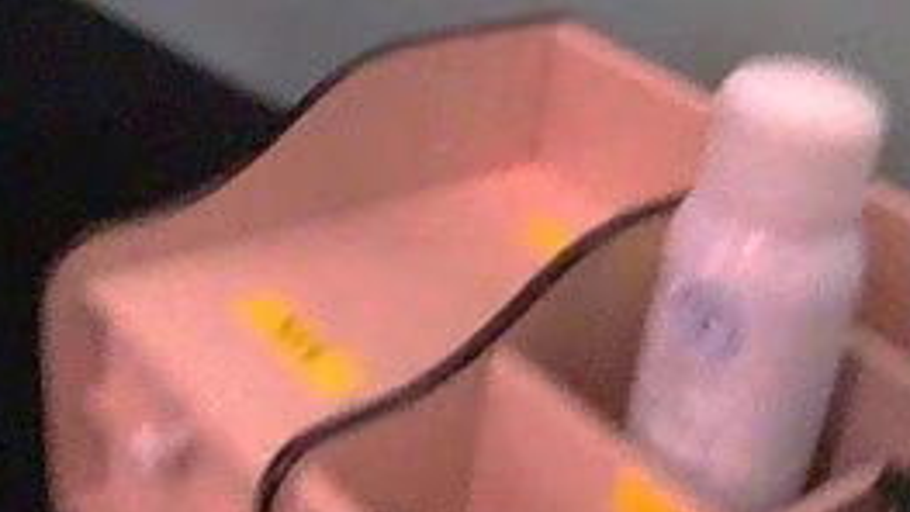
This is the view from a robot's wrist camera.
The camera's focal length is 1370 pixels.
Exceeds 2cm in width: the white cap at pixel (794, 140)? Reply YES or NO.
YES.
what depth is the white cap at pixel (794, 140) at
About 273mm.
